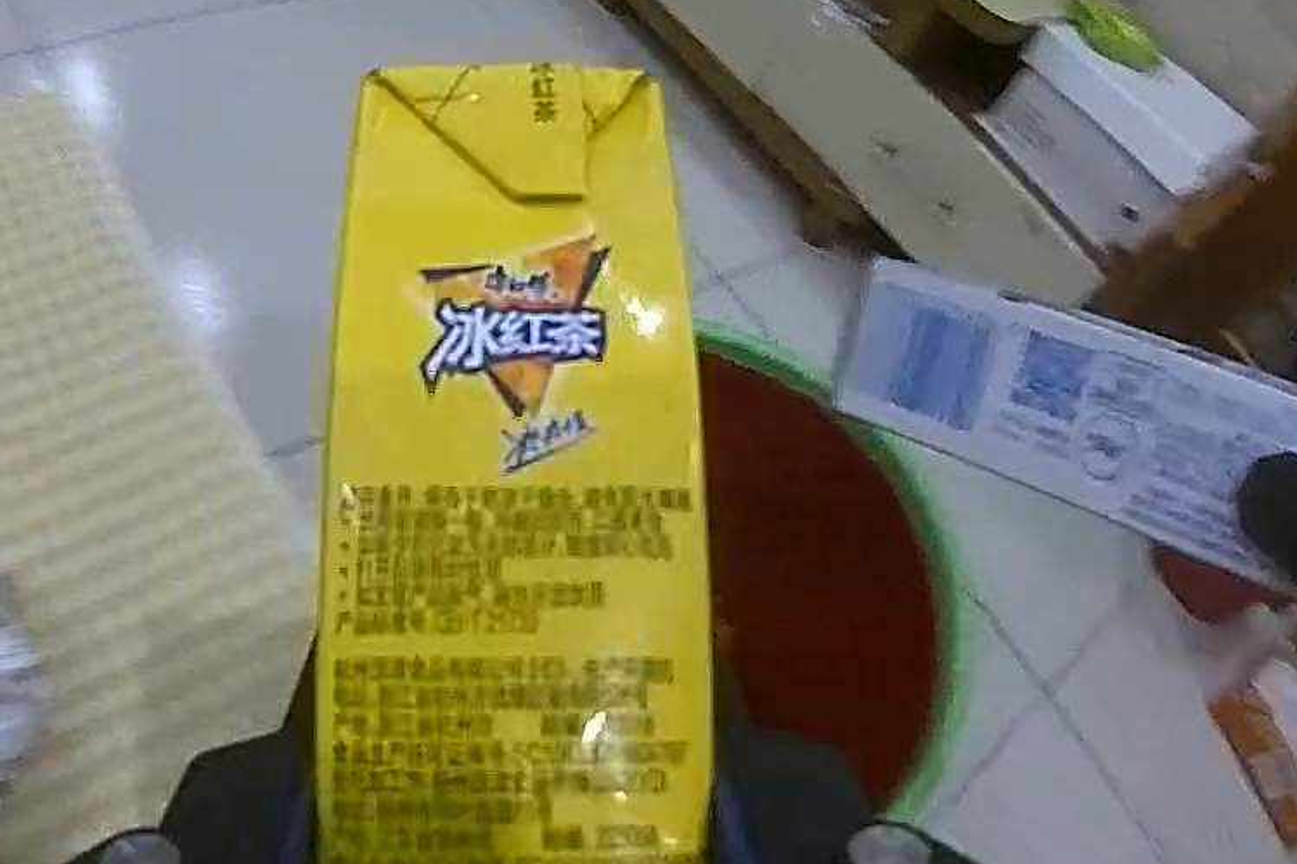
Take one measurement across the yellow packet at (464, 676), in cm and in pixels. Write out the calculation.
True size ≈ 3.5 cm
Opposite edges: (317, 677), (710, 676)
Size in the image = √((710 − 317)² + (677 − 676)²) = 393 px
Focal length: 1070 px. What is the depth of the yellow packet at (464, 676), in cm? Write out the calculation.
Distance = focal length × true size ÷ size in the image = 1070 × 3.5 ÷ 393 = 9.5 cm
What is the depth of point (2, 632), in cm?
26.6
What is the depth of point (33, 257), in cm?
39.2
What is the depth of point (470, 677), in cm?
9.2
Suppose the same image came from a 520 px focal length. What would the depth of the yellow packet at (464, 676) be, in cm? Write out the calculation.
Distance = focal length × true size ÷ size in the image = 520 × 3.5 ÷ 393 = 4.6 cm
